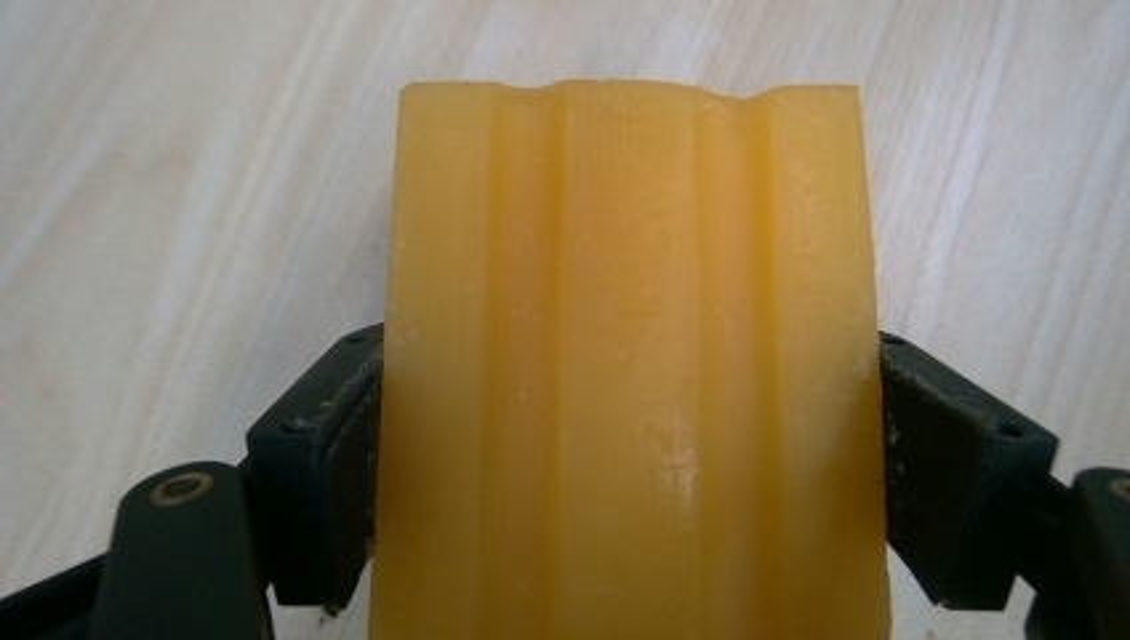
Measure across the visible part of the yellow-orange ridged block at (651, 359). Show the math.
Real size ≈ 6.9 cm
Opposite edges: (385, 359), (878, 359)
Size in the image = 878 - 385 = 493 px
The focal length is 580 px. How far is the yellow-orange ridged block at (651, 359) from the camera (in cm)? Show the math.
Depth = focal length × real size / size in the image = 580 × 6.9 / 493 = 8.1 cm
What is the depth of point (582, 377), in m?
0.078
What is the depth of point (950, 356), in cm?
11.3
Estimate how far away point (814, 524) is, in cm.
7.7
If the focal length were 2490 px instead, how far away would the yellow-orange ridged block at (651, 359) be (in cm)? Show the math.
Depth = focal length × real size / size in the image = 2490 × 6.9 / 493 = 34.8 cm
